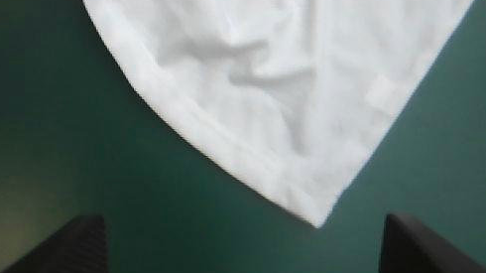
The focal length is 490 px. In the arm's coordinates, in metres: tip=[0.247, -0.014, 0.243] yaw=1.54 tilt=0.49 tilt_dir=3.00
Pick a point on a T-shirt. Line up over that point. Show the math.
T-shirt: pixel (297, 36)
Where the gripper would land: (231, 208)
Gap right in the picture ≈ 0.043 m
Gap up in the picture ≈ 0.103 m
Picture right, in the arm's axes = (cos(yaw), sin(yaw)) = (cos(1.54), sin(1.54)) = (0.031, 1.000)
Picture up, in the arm's axes = (-sin(yaw), cos(yaw)) = (-1.000, 0.031)
Move = gap right · picture right + gap up · picture up = 0.043 · (0.031, 1.000) + 0.103 · (-1.000, 0.031) = (-0.102, 0.046) m
Target = tip + move = (0.247, -0.014) + (-0.102, 0.046) = (0.145, 0.032) m
Distance to move = √((-0.102)² + 0.046²) = 0.112 m
Lined up to begin with (within 0.02 m)? 0.112 ≥ 0.02, so no
